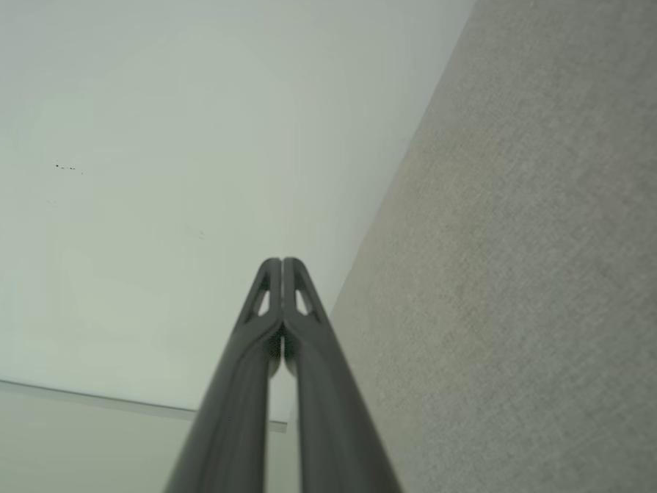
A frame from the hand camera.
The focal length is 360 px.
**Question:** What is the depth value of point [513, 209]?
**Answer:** around 0.221 meters

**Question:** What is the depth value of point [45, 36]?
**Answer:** around 0.437 meters

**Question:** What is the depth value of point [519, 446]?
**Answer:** around 0.187 meters

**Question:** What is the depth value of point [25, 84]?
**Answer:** around 0.461 meters

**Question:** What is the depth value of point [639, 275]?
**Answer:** around 0.152 meters

